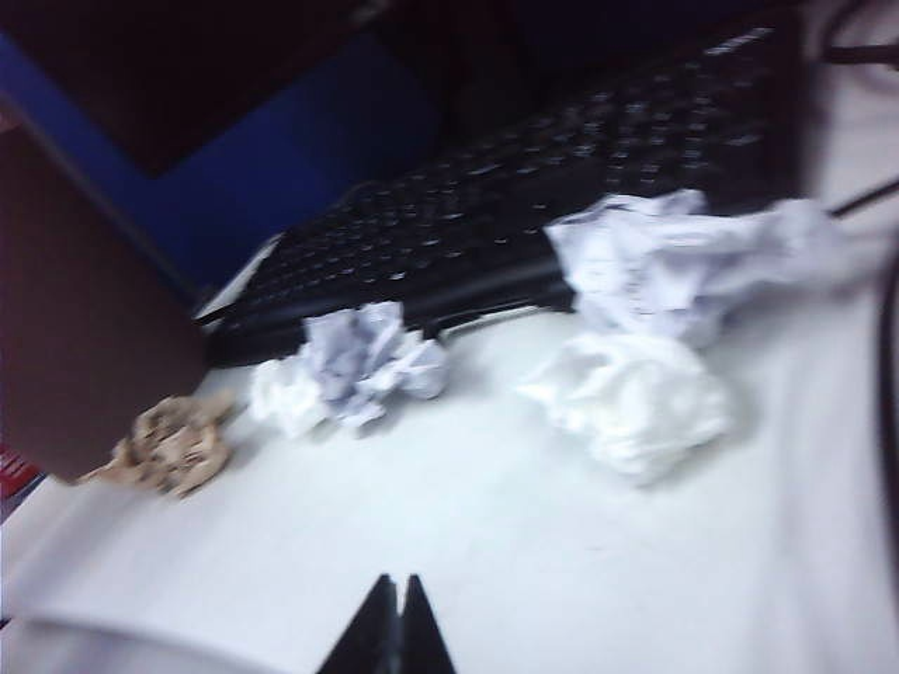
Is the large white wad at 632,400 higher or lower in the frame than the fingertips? higher
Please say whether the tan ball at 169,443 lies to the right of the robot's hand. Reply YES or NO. NO
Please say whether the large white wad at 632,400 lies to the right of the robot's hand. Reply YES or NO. YES
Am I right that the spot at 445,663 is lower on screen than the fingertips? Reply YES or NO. YES
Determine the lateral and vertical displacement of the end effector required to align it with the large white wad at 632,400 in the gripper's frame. right 6 centimetres, then down 3 centimetres
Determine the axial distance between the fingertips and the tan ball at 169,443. 22 centimetres
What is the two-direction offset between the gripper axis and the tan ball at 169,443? left 16 centimetres, then down 16 centimetres
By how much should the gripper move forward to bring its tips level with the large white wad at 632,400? 8 centimetres
